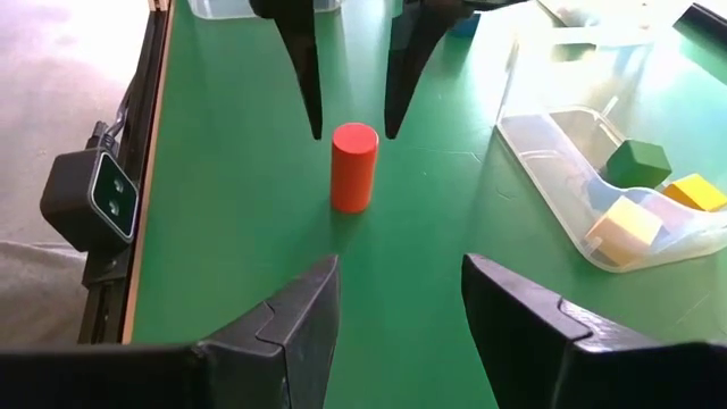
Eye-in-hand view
Compared to the red cylinder block at pixel (353, 170), how much farther from the lens is pixel (39, 91) (metres)? Round it. Answer in JSON.
Answer:
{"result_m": 1.31}
Compared to pixel (231, 105), how much farther from the lens is pixel (195, 46) (metres)? Round it. Answer in JSON.
Answer:
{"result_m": 0.06}
Compared to pixel (523, 320), how much farther from the lens is pixel (268, 56) (metres)? Round it. Answer in JSON.
Answer:
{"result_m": 0.32}
Depth estimate for pixel (620, 267), please. Report lengths in metres. Round it. Answer in JSON.
Answer:
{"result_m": 0.25}
Estimate the camera's range to pixel (376, 177). Report lengths in metres. Round it. Answer in JSON.
Answer:
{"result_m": 0.29}
